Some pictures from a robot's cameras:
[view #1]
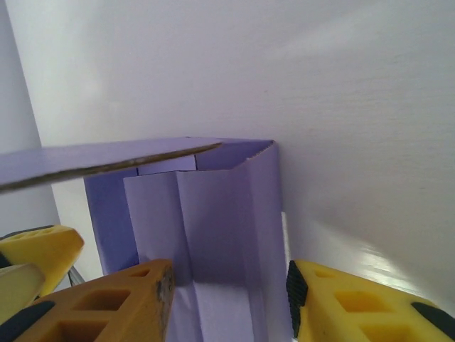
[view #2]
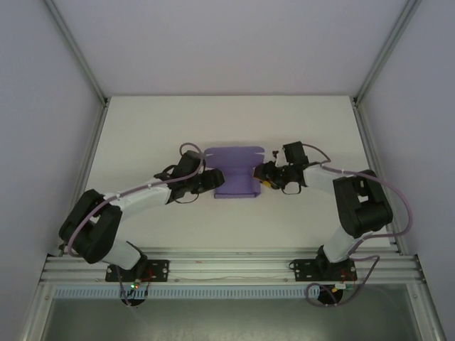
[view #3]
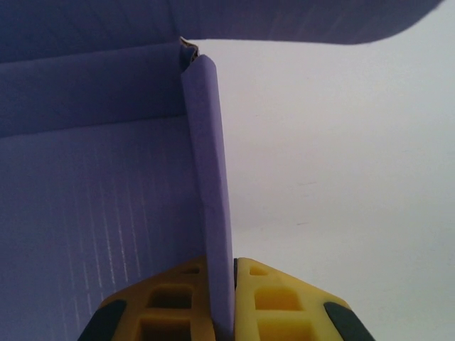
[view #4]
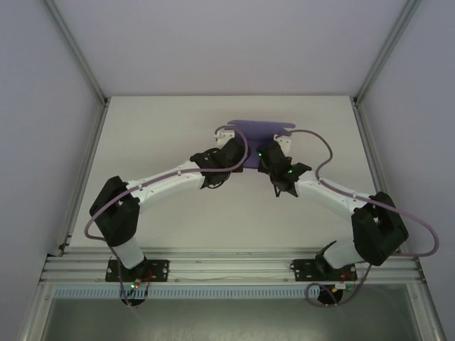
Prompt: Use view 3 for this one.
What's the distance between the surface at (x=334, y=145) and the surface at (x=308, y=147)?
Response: 2.2 centimeters

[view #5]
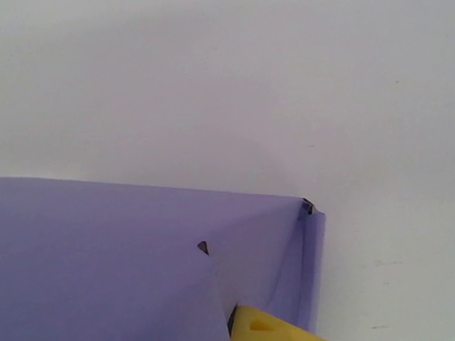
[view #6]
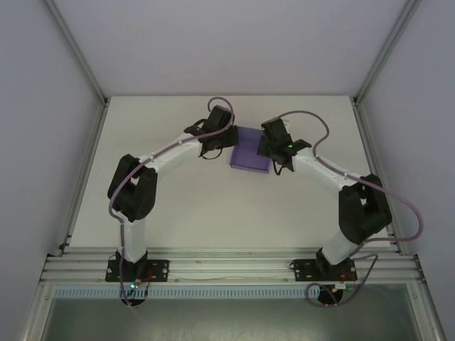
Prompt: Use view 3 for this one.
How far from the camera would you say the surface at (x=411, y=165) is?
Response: 22.3 centimeters

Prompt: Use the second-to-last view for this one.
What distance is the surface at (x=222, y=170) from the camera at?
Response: 23.9 centimeters

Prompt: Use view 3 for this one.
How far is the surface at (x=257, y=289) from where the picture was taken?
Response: 7.1 centimeters

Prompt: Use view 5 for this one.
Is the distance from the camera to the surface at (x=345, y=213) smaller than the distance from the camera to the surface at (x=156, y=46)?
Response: Yes

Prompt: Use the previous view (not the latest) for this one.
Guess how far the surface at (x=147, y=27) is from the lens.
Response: 28.3 centimeters

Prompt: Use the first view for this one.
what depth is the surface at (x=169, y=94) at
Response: 17.6 centimeters

